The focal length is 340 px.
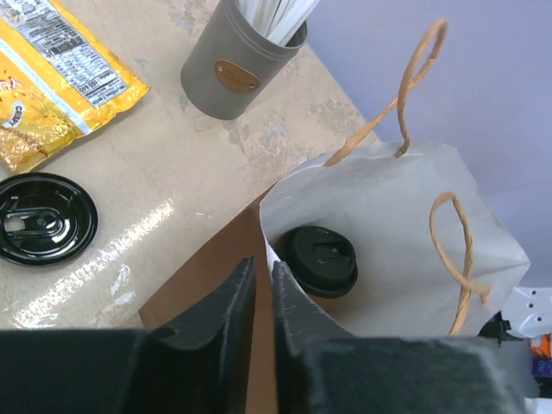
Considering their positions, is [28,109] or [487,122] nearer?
[28,109]

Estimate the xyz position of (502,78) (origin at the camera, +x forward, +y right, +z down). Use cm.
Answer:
(57.1, 38.0, -22.6)

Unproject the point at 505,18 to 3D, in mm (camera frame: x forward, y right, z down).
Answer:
(523, 353, -301)

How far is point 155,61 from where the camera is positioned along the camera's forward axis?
45.2 centimetres

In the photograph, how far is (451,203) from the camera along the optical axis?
280mm

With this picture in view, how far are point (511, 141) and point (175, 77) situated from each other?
602mm

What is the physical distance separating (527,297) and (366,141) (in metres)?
0.383

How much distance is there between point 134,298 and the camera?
1.144 ft

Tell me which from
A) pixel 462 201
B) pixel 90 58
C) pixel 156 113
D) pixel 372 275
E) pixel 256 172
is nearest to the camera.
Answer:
pixel 462 201

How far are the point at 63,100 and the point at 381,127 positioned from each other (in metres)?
0.600

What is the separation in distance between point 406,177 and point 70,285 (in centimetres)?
32.8

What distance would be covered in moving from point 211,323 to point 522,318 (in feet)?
1.707

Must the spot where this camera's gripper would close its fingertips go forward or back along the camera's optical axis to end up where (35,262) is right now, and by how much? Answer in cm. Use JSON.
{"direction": "forward", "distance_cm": 14.4}

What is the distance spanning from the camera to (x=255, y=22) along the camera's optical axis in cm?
36.6

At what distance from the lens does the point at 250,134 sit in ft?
1.664

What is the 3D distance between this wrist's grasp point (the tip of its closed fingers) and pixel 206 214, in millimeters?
292

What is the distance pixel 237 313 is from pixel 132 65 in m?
0.440

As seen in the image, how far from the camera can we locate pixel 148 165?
402 mm

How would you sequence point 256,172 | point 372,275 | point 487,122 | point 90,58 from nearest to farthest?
point 372,275, point 90,58, point 256,172, point 487,122

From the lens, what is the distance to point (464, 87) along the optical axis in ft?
2.001

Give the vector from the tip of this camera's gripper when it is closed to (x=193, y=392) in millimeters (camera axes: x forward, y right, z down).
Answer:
(-103, -4, 1)

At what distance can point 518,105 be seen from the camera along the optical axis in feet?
1.912

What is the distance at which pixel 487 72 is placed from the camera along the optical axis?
577 mm

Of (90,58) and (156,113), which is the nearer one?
(90,58)

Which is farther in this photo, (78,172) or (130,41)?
(130,41)

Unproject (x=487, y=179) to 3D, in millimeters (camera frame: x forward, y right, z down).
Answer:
(690, 427, -62)

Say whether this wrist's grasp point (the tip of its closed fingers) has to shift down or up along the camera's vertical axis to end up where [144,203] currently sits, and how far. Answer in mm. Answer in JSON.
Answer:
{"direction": "up", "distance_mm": 31}
